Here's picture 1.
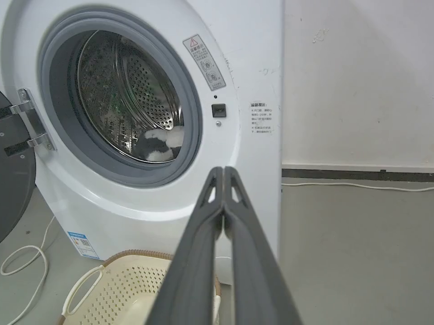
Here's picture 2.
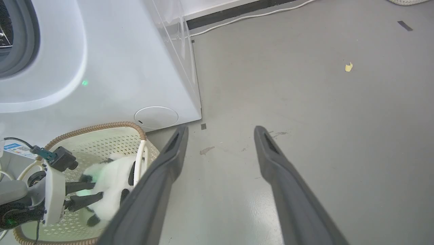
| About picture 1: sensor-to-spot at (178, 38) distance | 313 mm. |
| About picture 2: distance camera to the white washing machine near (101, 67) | 293 mm. |
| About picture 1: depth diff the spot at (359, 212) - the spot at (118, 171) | 245 mm. |
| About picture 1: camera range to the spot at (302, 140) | 872 mm. |
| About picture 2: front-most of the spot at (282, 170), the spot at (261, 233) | The spot at (282, 170). |
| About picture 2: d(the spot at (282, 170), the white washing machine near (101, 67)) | 340 mm. |
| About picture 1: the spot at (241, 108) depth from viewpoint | 319 mm. |
